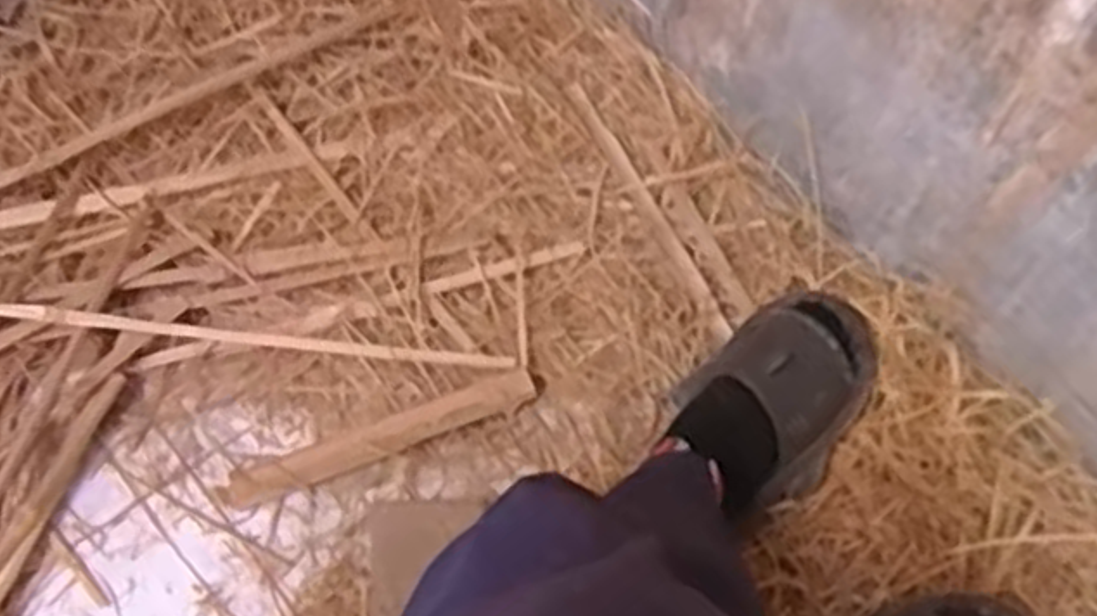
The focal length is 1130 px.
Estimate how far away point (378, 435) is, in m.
1.085
